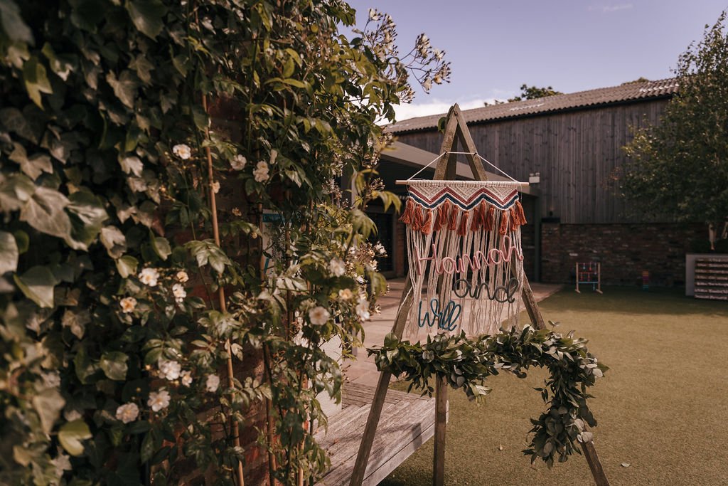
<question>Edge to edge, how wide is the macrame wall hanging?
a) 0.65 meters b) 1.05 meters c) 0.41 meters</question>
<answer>a</answer>
